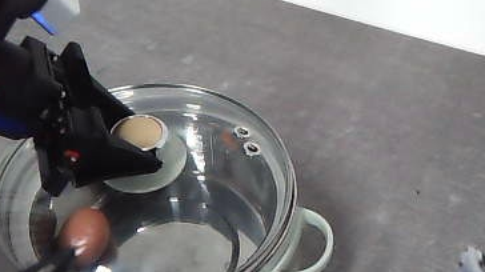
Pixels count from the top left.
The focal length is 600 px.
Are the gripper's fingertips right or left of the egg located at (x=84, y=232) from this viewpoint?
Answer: Right
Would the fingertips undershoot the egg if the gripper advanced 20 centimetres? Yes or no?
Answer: Yes
